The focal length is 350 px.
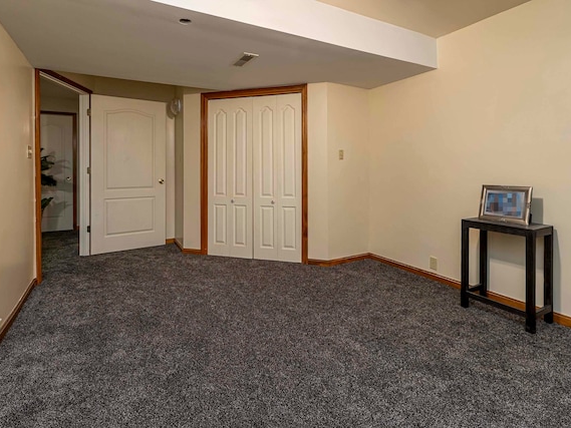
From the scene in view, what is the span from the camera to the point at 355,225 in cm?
420

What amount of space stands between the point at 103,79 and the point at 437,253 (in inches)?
183

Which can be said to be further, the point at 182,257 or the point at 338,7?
the point at 182,257

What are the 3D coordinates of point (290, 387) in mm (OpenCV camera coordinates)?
(25, 845, 1687)

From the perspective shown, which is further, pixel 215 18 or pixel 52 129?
pixel 52 129

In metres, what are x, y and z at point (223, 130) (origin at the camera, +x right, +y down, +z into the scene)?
(-0.78, -1.05, 4.37)

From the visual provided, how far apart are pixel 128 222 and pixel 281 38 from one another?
131 inches

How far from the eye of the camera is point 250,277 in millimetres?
3547

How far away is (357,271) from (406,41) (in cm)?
229

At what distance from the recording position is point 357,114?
4133 millimetres

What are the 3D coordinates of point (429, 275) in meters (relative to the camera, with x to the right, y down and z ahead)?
(1.45, 0.62, 3.50)

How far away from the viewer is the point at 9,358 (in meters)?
1.94

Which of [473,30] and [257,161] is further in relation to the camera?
[257,161]

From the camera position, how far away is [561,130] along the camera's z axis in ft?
7.81

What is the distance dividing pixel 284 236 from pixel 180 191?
168cm

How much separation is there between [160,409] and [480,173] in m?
2.89

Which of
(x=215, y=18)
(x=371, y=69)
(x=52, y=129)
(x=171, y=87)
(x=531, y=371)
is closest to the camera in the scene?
(x=531, y=371)

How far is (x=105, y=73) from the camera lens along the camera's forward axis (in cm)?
345

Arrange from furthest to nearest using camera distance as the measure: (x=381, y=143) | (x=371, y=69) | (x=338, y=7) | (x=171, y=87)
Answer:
1. (x=171, y=87)
2. (x=381, y=143)
3. (x=371, y=69)
4. (x=338, y=7)

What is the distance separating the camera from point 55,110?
5976 mm

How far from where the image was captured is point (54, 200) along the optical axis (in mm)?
6124

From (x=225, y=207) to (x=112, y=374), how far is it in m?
2.77

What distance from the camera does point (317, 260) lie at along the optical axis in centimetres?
404
